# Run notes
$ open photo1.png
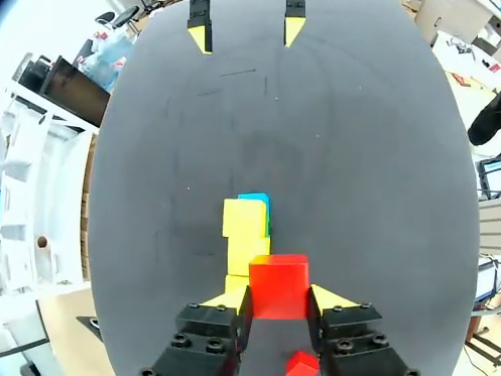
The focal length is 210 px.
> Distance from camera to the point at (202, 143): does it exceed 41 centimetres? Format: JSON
{"answer": false}
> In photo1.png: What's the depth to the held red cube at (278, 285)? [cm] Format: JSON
{"answer_cm": 9.5}
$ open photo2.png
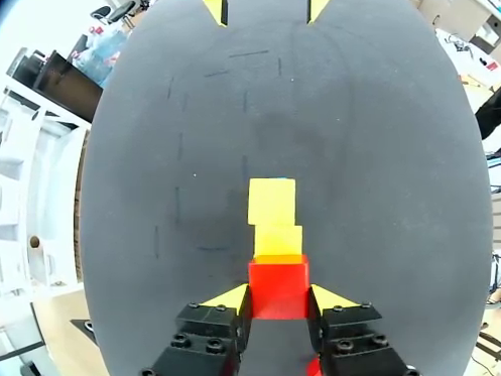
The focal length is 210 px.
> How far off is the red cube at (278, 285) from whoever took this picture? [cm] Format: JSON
{"answer_cm": 9.9}
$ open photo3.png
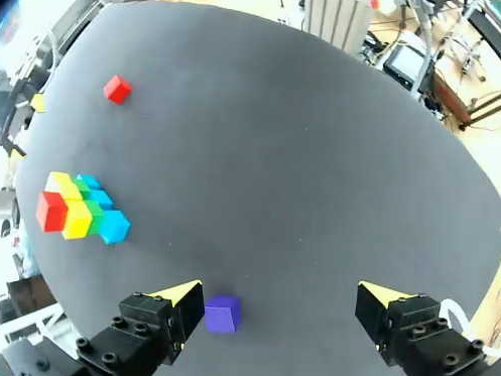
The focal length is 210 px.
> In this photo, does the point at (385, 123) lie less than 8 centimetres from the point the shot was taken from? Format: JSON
{"answer": false}
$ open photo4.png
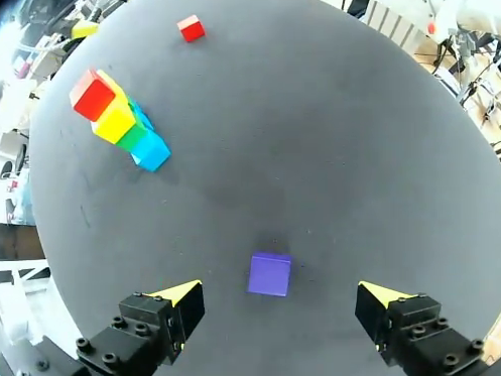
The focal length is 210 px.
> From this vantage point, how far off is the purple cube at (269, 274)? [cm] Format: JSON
{"answer_cm": 15.3}
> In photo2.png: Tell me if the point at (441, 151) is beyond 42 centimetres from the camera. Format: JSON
{"answer": false}
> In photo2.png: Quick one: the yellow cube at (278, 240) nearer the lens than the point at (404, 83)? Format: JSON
{"answer": true}
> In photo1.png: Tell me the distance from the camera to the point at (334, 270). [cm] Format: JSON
{"answer_cm": 22.3}
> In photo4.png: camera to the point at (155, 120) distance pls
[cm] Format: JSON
{"answer_cm": 23.8}
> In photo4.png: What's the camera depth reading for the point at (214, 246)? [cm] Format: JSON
{"answer_cm": 19.5}
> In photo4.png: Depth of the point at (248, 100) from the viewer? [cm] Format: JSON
{"answer_cm": 21.8}
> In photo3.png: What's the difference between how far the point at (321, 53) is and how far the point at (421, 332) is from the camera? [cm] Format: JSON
{"answer_cm": 17.7}
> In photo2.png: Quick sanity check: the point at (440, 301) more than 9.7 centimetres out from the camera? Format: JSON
{"answer": true}
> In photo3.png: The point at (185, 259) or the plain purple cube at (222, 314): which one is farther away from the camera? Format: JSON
{"answer": "point at (185, 259)"}
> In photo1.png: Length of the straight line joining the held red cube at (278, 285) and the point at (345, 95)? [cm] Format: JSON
{"answer_cm": 27.4}
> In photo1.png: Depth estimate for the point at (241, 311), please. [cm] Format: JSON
{"answer_cm": 8.4}
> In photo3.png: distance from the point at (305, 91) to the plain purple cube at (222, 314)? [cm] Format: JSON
{"answer_cm": 25.2}
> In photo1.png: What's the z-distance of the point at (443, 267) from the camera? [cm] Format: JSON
{"answer_cm": 18.6}
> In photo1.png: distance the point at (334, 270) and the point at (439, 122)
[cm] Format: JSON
{"answer_cm": 28.6}
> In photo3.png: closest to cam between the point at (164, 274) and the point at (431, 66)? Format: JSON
{"answer": "point at (164, 274)"}
